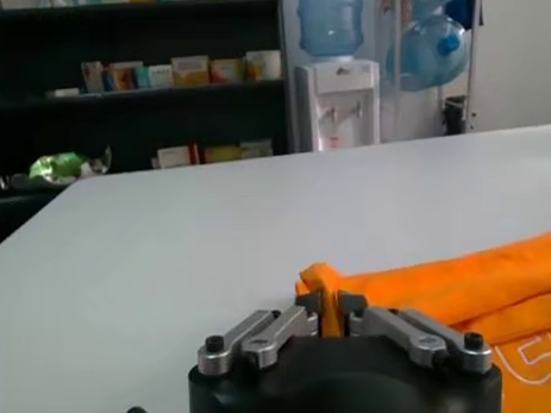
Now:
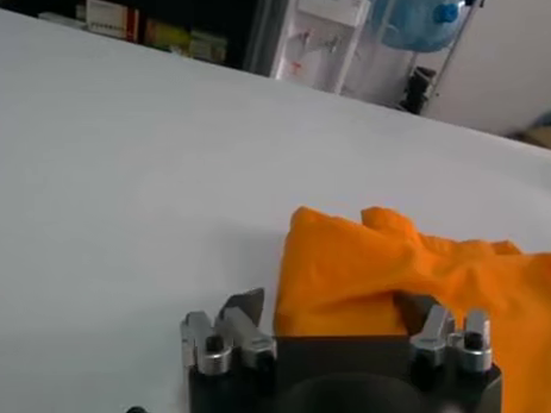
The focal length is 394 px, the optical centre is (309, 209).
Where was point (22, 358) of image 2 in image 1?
[152, 358]
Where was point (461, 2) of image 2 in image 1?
[461, 30]
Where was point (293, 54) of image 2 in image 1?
[327, 130]
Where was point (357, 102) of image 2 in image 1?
[374, 146]
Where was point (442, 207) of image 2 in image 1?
[456, 201]
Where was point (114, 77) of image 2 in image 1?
[180, 192]
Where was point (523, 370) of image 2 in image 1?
[529, 295]
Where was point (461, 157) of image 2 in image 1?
[477, 157]
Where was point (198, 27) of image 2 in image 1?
[244, 140]
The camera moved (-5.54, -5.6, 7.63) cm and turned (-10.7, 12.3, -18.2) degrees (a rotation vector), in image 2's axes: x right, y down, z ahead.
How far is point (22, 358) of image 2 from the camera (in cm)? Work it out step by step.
Match in image 1: (152, 358)
Lens distortion: small
Corrected for the turn = (152, 358) rotated by (10.7, -12.3, 18.2) degrees = (21, 219)
Shift in y = 219 - 358 = -139 px
Pixels from centre = 219 - 209 = 10 px
Depth = (focal length × move down - pixels from centre × move ahead) / shift = (394 × (-5.6) - 10 × 7.63) / (-139) = (-2206.4 - 76.3) / (-139) = -2282.7 / (-139) = 16.4 cm
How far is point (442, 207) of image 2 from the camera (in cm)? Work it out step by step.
Match in image 1: (456, 201)
Lens distortion: small
Corrected for the turn = (456, 201) rotated by (10.7, -12.3, 18.2) degrees = (374, 161)
Shift in x = 374 - 442 = -68 px
Pixels from centre = 374 - 309 = 65 px
Depth = (focal length × move right - pixels from centre × move ahead) / shift = (394 × (-5.54) - 65 × 7.63) / (-68) = (-2182.76 - 495.95) / (-68) = -2678.71 / (-68) = 39.4 cm
